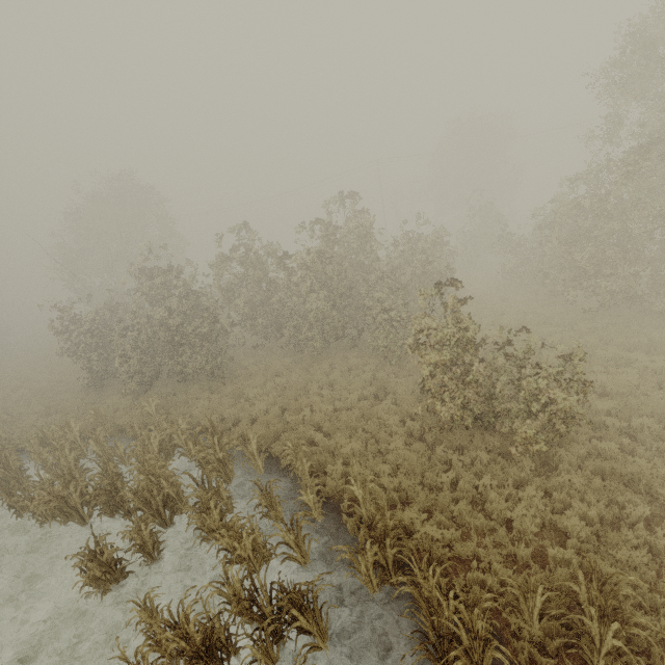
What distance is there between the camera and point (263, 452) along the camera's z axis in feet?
36.7

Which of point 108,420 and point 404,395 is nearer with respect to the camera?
point 404,395

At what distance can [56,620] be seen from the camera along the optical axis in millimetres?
7656

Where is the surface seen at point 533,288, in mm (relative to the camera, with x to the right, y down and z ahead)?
(11943, -2623, 19750)

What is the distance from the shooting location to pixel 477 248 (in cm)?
2788

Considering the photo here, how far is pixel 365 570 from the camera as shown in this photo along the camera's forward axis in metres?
6.13

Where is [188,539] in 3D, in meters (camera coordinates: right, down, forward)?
(-3.80, 5.47, 8.78)

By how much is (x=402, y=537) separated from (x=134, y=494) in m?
7.08

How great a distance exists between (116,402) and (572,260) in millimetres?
22017

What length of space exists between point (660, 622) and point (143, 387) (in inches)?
757

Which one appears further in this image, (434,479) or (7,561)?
(7,561)

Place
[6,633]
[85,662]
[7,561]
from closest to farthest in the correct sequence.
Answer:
[85,662], [6,633], [7,561]

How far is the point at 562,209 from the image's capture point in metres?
14.5

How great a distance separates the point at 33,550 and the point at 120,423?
5090 mm

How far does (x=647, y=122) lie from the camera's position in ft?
42.1

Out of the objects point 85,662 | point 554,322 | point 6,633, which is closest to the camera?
point 85,662

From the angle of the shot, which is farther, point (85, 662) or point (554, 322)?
point (554, 322)

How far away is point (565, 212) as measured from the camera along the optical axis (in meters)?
14.4

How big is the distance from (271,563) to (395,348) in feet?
29.4

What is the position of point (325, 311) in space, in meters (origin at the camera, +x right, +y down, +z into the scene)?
(-0.30, -0.95, 14.89)

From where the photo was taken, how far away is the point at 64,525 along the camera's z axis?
10273 millimetres

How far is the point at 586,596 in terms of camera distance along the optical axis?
15.6ft

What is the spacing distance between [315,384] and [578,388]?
9199mm
